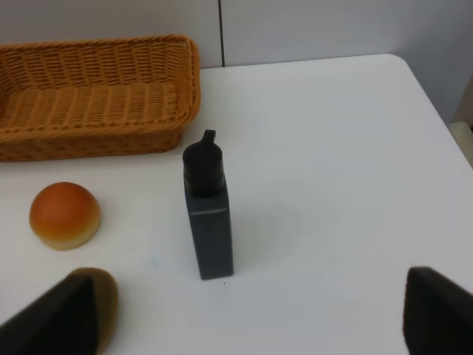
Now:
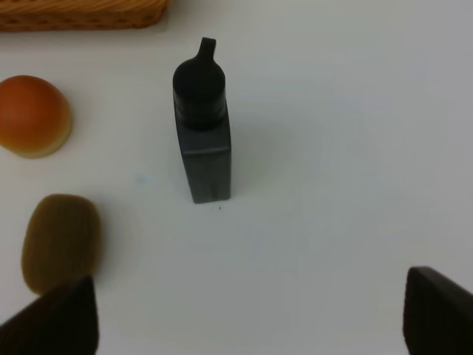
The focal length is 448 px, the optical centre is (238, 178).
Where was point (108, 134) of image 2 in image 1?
[129, 229]
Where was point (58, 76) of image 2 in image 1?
[91, 188]
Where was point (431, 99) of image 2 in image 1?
[405, 192]
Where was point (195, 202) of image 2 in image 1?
[202, 278]
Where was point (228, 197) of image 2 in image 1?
[232, 272]
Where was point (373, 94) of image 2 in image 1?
[354, 190]
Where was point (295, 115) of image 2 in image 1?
[289, 208]
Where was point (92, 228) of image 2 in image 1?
[111, 296]
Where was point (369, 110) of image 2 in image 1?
[352, 202]
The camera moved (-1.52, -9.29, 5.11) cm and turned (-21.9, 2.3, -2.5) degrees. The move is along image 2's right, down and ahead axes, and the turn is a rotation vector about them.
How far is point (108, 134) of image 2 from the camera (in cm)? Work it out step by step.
In image 1: (129, 229)
Lens distortion: small
Without the rotation = (129, 229) rotated by (21.9, -2.3, 2.5) degrees = (107, 49)
Disparity in y = 49 − 134 = -85 px
Pixels from centre = 49 − 178 = -129 px
Depth = (focal length × move down − pixels from centre × move ahead) ÷ disparity = (448 × (-9.29) − (-129) × 5.11) ÷ (-85) = (-4161.92 − (-659.19)) ÷ (-85) = -3502.73 ÷ (-85) = 41.2 cm
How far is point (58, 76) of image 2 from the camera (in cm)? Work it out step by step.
In image 1: (91, 188)
Lens distortion: small
Without the rotation = (91, 188) rotated by (21.9, -2.3, 2.5) degrees = (63, 1)
Disparity in y = 1 − 76 = -75 px
Pixels from centre = 1 − 178 = -177 px
Depth = (focal length × move down − pixels from centre × move ahead) ÷ disparity = (448 × (-9.29) − (-177) × 5.11) ÷ (-75) = (-4161.92 − (-904.47)) ÷ (-75) = -3257.45 ÷ (-75) = 43.4 cm
